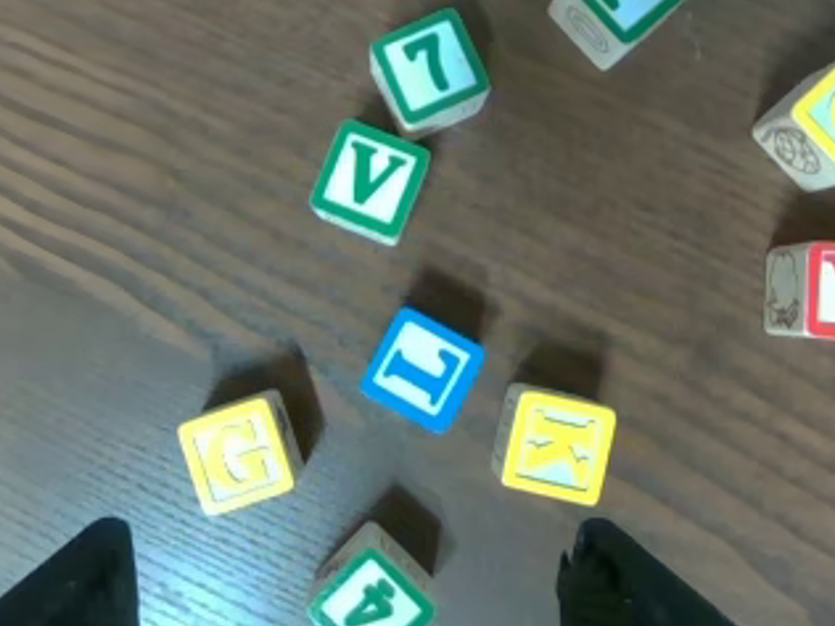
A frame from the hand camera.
**If the camera turned toward the yellow block at (239,439) and badly overshot, from which edge of the view would the yellow block at (239,439) leave, left or right?
(1) left
(2) right**
2

**Suppose this picture is shown in a mirrored, selfie-style preview. Does the blue cube at (426,365) appear on the left or right side of the yellow block at (239,439)?
(1) right
(2) left**
2

